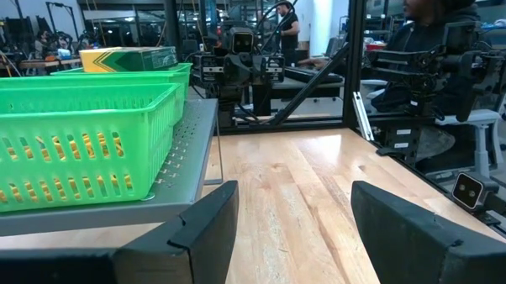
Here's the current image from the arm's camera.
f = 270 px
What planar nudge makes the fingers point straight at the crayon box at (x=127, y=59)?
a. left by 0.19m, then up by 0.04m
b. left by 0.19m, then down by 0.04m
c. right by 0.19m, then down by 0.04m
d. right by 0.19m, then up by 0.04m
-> a.
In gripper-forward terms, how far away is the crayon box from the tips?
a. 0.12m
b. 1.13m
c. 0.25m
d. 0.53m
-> c.
